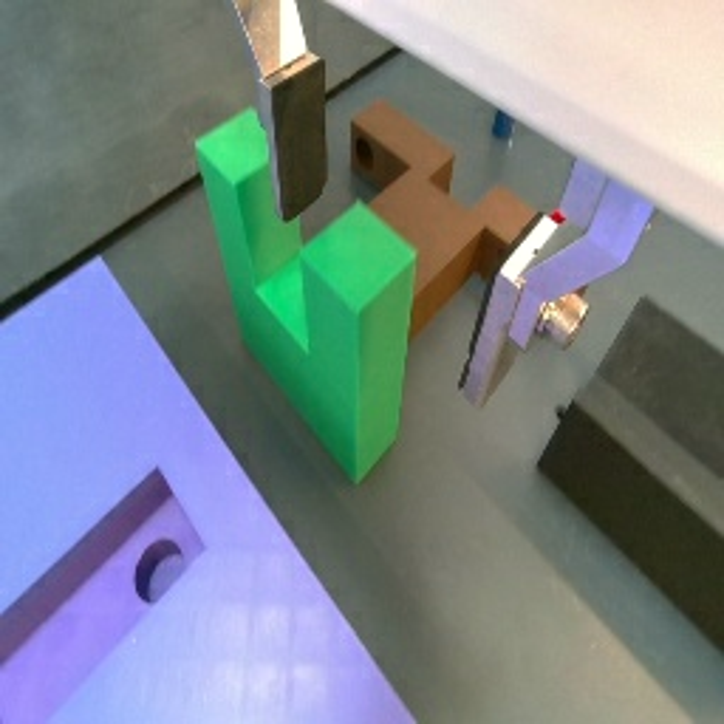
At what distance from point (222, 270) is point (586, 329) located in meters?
0.234

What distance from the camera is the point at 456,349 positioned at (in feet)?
0.866

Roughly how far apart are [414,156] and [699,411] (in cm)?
19.8

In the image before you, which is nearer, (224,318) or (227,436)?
(227,436)

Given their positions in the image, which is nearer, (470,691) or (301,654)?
(301,654)

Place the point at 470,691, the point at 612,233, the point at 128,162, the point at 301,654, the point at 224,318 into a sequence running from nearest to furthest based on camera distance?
1. the point at 612,233
2. the point at 301,654
3. the point at 470,691
4. the point at 224,318
5. the point at 128,162

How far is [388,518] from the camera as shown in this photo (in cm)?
21.7

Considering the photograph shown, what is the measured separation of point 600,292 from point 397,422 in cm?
16.2

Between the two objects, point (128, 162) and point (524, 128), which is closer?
point (128, 162)

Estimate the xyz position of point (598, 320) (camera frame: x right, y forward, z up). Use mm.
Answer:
(153, 275, 21)

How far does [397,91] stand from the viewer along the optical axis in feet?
1.291

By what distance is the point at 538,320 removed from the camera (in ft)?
0.371

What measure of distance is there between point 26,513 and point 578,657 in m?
0.226

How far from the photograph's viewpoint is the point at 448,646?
19.2 centimetres

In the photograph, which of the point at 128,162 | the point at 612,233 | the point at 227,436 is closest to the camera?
the point at 612,233

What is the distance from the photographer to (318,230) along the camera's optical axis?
0.311m

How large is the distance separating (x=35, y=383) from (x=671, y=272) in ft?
1.207

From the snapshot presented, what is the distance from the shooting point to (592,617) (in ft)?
0.646

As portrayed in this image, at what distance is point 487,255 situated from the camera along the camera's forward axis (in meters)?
0.278

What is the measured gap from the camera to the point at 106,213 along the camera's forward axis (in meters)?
0.297

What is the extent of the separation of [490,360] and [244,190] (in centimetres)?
11.2

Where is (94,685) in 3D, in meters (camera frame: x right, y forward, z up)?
(-0.081, 0.137, -0.075)

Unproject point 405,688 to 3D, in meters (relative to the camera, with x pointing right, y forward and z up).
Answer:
(0.022, 0.184, -0.102)
